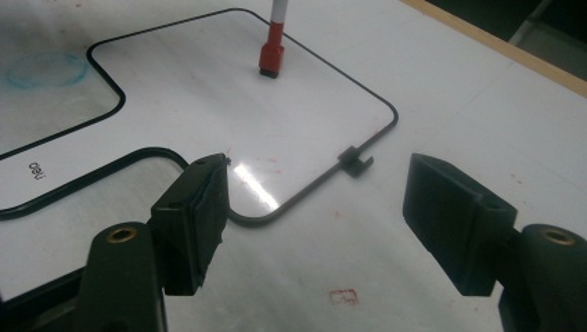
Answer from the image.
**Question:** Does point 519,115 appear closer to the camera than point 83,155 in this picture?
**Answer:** no

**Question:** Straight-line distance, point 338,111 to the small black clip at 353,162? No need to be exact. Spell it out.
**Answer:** five centimetres

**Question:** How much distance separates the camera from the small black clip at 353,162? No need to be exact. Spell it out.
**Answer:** twenty centimetres

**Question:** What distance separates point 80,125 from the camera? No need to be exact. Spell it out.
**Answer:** eighteen centimetres

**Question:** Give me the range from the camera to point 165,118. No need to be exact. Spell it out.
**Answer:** twenty centimetres

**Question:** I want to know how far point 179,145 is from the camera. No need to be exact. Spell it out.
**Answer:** eighteen centimetres

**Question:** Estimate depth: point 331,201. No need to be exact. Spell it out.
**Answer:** eighteen centimetres

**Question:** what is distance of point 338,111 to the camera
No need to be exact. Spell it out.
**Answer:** twenty-three centimetres

